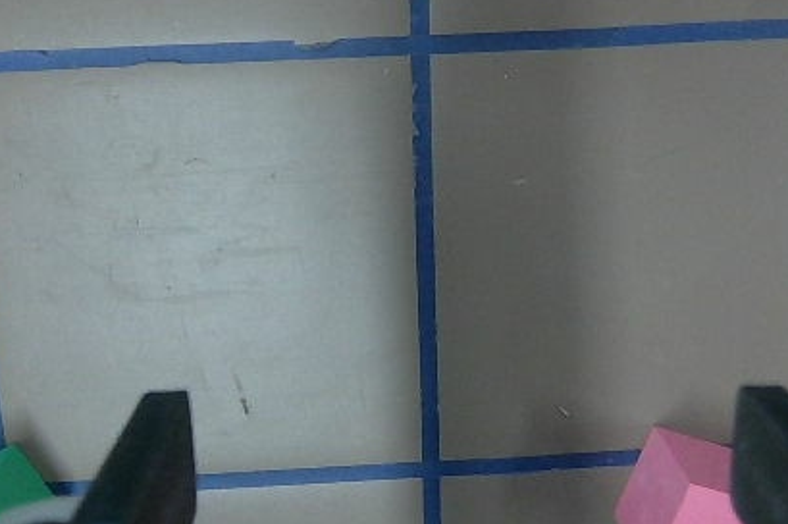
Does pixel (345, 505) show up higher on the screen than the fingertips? No
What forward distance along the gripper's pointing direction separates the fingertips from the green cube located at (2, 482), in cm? Roughly 27.7 centimetres
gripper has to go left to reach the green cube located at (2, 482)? Yes
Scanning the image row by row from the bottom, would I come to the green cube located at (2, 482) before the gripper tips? Yes
